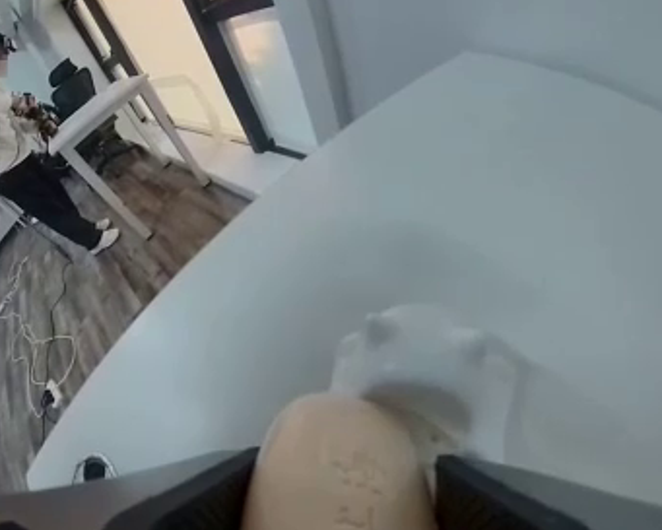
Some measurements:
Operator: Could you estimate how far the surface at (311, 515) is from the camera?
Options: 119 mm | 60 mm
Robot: 60 mm
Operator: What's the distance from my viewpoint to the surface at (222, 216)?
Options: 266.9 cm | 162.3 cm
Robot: 162.3 cm
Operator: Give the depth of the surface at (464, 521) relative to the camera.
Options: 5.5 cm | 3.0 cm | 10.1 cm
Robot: 5.5 cm
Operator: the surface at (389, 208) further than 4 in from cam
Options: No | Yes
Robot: Yes
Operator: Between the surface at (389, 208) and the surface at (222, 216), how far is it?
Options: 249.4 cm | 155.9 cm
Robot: 155.9 cm
